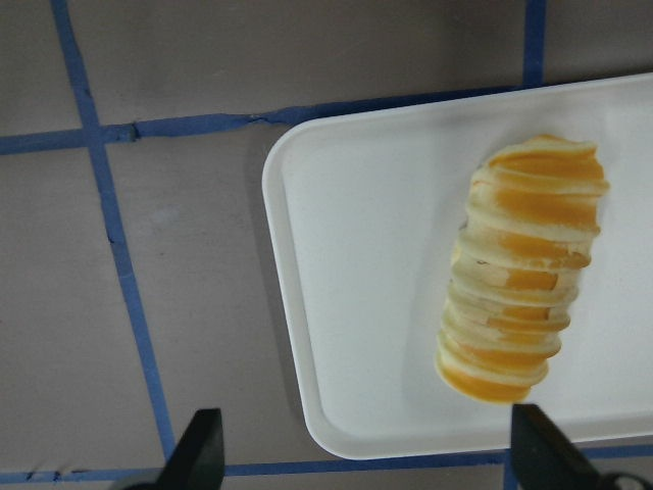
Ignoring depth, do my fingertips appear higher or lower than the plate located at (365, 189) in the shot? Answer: lower
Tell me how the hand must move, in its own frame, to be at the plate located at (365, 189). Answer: right 0.8 centimeters, then up 8.0 centimeters, then forward 11.1 centimeters
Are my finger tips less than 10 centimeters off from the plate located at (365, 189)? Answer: no
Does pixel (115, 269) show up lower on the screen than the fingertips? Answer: no
